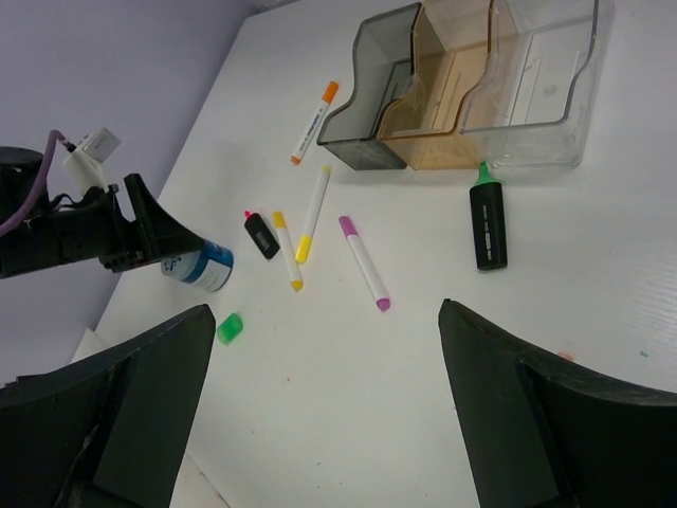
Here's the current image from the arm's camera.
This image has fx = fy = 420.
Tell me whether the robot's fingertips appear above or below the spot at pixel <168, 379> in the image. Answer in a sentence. In the image, the robot's fingertips are above the spot at pixel <168, 379>.
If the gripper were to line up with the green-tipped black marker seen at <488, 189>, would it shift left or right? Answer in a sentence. To center on the green-tipped black marker seen at <488, 189>, the arm must translate right.
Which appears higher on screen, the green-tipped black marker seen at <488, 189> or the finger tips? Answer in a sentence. In the image, the green-tipped black marker seen at <488, 189> appears higher than the finger tips.
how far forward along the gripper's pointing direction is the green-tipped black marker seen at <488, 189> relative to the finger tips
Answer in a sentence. Along the gripper's pointing direction, the green-tipped black marker seen at <488, 189> lies ahead of the fingertips by 0.185 meters.
